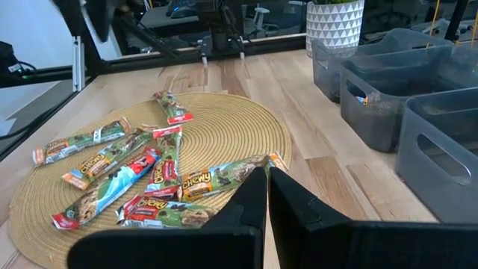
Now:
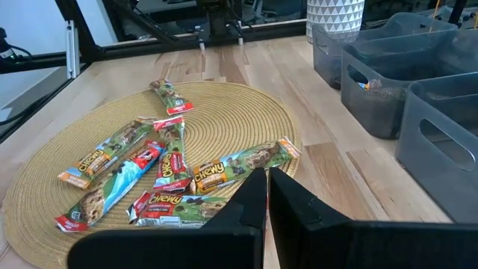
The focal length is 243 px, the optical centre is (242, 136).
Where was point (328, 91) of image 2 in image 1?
[328, 105]
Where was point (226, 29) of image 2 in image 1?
[228, 43]
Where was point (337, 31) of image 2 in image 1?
[336, 46]
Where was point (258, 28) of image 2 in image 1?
[258, 43]
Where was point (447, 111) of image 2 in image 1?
[444, 126]
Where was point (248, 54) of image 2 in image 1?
[249, 68]
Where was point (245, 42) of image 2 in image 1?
[246, 57]
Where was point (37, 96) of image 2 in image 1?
[43, 108]
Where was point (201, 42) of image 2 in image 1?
[203, 56]
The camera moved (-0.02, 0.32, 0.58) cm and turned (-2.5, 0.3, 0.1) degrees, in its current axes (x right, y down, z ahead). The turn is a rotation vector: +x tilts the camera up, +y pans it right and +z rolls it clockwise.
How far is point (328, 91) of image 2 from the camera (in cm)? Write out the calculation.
Match in image 1: (328, 105)
Lens distortion: small
Without the rotation = (328, 105) rotated by (2.5, -0.3, -0.1) degrees = (327, 94)
Parallax in y = 94 − 91 = 3 px, too small to triangulate
Estimated depth ≈ 40.6 cm
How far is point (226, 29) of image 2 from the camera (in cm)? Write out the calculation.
Match in image 1: (228, 43)
Lens distortion: small
Without the rotation = (228, 43) rotated by (2.5, -0.3, -0.1) degrees = (226, 31)
Parallax in y = 31 − 29 = 2 px, too small to triangulate
Estimated depth ≈ 67.3 cm
